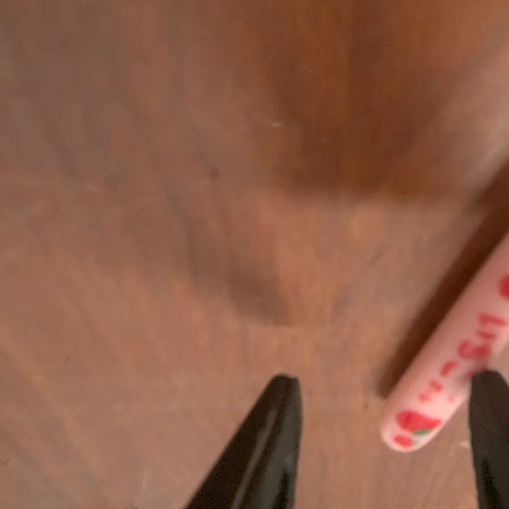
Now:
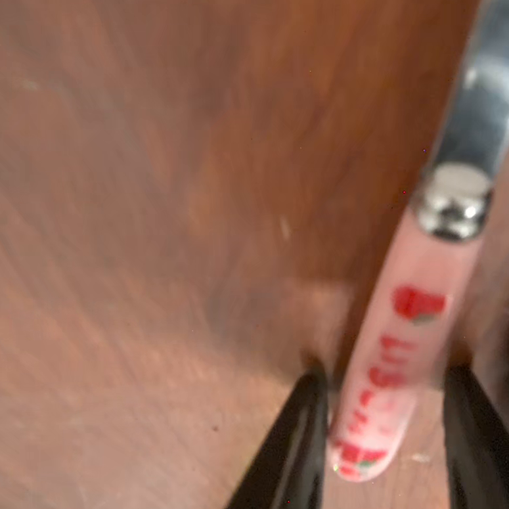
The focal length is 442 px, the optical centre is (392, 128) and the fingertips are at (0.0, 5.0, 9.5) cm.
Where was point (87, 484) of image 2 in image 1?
[153, 470]
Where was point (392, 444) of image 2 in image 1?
[446, 415]
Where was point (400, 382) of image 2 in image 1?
[484, 354]
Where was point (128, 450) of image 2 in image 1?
[208, 434]
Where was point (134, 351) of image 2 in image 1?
[258, 339]
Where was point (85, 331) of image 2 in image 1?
[223, 320]
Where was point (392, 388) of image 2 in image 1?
[475, 359]
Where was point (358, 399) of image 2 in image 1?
[439, 370]
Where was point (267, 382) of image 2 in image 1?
[360, 369]
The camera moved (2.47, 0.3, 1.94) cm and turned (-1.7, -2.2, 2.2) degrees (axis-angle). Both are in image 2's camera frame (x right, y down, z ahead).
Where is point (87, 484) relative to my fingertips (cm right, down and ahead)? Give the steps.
In image 1: (153, 470)
Lens distortion: small
With the camera's turn undone = (153, 470) rotated by (1.7, 2.2, -2.2) degrees = (192, 452)
Parallax in x = 192 − 87 = 105 px
Pixels from centre = 192 − 392 = -200 px
Depth = (focal length × move right − pixels from centre × move ahead) / parallax = (442 × 2.47 − (-200) × 1.94) / 105 = (1091.74 − (-388)) / 105 = 1479.74 / 105 = 14.1 cm
Right of the camera ≈ -9.8 cm
Down from the camera ≈ 10.7 cm
From the fingertips = (right, down, depth) − fingertips = (-9.8, 10.7, 14.1) − (0.0, 5.0, 9.5) = (-9.8, 5.7, 4.6) cm
Is that point where the fingertips would close? no
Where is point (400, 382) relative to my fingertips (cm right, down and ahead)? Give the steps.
In image 1: (484, 354)
Lens distortion: small
With the camera's turn undone = (484, 354) rotated by (1.7, 2.2, -2.2) degrees = (509, 336)
Parallax in x = 509 − 400 = 109 px
Pixels from centre = 509 − 392 = 117 px
Depth = (focal length × move right − pixels from centre × move ahead) / parallax = (442 × 2.47 − 117 × 1.94) / 109 = (1091.74 − 226.98) / 109 = 864.76 / 109 = 7.9 cm
Right of the camera ≈ 0.1 cm
Down from the camera ≈ 4.3 cm
From the fingertips = (right, down, depth) − fingertips = (0.1, 4.3, 7.9) − (0.0, 5.0, 9.5) = (0.1, -0.7, -1.6) cm
Is that point where the fingertips would close? maybe
